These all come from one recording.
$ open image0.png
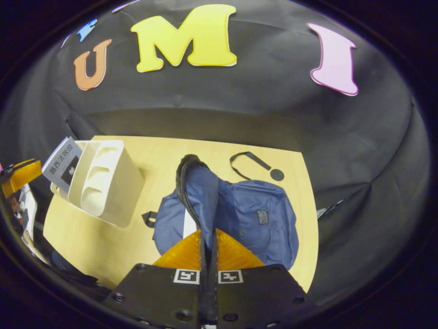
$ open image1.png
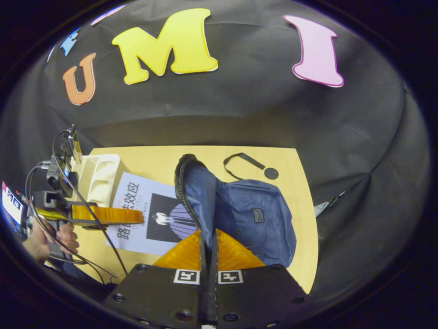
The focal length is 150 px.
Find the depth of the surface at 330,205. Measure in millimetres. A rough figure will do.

It's about 849 mm away.

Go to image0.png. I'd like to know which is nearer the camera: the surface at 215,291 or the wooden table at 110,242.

The surface at 215,291, by the look of it.

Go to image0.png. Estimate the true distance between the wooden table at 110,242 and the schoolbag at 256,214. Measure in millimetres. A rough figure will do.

The distance is about 488 mm.

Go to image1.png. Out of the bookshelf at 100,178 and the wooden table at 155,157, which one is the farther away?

The wooden table, I'd say.

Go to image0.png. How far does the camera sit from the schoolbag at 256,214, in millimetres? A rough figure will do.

The schoolbag at 256,214 sits about 383 mm away.

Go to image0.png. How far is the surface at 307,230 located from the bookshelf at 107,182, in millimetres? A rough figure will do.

Estimated: 621 mm.

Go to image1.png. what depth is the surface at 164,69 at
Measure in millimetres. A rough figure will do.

About 393 mm from the camera.

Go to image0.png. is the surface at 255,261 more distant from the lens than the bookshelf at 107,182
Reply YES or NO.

NO.

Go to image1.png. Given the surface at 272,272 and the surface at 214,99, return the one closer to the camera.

I'd say the surface at 272,272.

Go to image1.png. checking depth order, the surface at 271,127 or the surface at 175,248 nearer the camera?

Closer: the surface at 175,248

